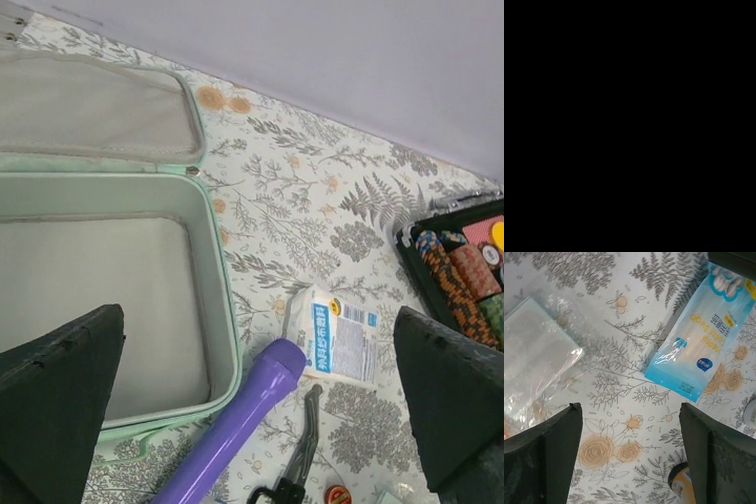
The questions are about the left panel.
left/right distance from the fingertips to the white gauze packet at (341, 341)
right 3.4 inches
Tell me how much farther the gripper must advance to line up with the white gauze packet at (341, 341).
6.3 inches
